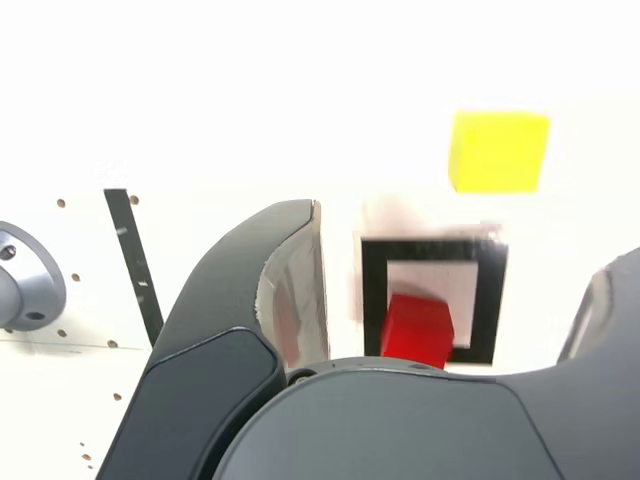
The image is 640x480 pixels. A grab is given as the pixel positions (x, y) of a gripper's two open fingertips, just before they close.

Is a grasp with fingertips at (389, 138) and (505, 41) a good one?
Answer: No

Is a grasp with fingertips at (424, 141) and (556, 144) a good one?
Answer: Yes

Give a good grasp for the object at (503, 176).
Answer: [[433, 190], [549, 101]]

